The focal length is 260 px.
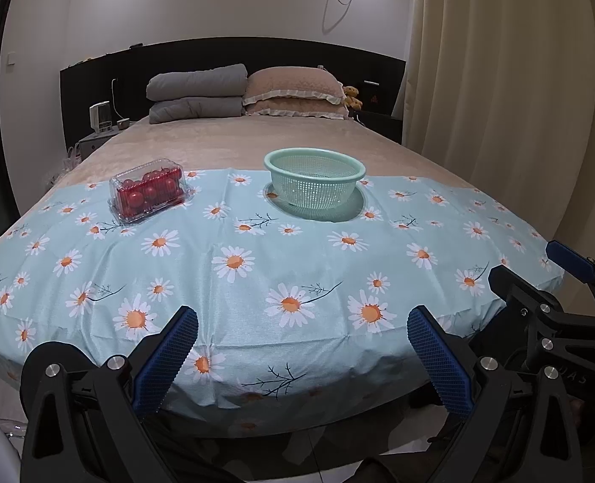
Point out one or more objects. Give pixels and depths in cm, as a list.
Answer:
- mint green perforated basket (315, 182): 43.8 cm
- nightstand (98, 137): 129.9 cm
- daisy-print cloth (259, 281): 33.4 cm

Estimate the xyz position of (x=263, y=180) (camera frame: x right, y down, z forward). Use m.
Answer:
(-0.079, -0.142, 0.592)

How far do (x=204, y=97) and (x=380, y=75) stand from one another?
146.5cm

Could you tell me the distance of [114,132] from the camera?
1.359m

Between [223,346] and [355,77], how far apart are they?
2.190 metres

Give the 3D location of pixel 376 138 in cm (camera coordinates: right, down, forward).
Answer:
(39.2, -51.2, 118.2)

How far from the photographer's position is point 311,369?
26.9 cm

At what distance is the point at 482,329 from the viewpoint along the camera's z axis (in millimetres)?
324

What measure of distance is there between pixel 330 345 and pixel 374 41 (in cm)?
238.0

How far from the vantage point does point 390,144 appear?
3.721ft

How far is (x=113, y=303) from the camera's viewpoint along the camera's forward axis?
0.273 metres

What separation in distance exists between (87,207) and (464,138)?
1766mm

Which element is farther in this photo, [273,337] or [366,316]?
[366,316]

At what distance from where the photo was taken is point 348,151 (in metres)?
0.864

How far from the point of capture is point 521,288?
0.105 meters

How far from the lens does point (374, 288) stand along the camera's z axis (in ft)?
1.144

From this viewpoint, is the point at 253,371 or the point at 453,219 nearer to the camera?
the point at 253,371

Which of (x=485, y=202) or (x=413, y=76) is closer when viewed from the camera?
(x=485, y=202)
